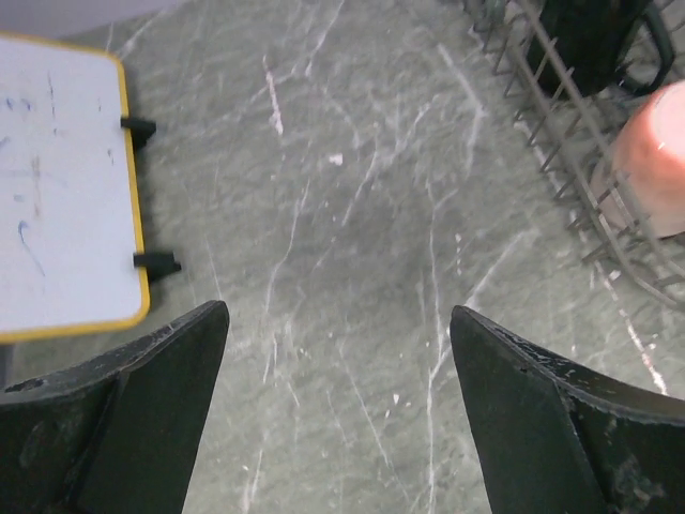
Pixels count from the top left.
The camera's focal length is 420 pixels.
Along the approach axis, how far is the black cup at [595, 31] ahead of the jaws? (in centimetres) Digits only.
27.6
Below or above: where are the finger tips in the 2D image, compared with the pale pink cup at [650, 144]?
Below.
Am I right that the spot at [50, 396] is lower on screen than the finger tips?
Yes.
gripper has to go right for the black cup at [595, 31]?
Yes.
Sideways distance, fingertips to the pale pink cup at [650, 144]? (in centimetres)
right: 20.3
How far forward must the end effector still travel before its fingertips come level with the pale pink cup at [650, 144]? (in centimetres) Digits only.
15.9
